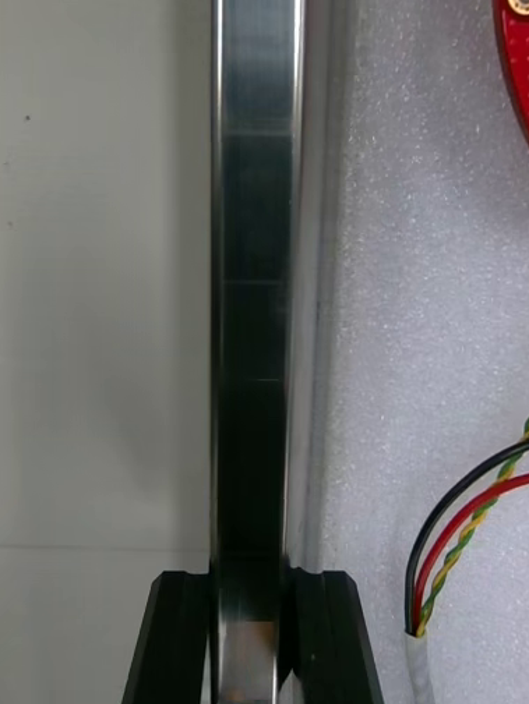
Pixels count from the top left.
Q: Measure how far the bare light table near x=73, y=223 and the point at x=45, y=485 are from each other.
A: 6.3 centimetres
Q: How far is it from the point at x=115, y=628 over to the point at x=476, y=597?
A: 9.4 centimetres
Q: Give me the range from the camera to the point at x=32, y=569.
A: 14.0 centimetres
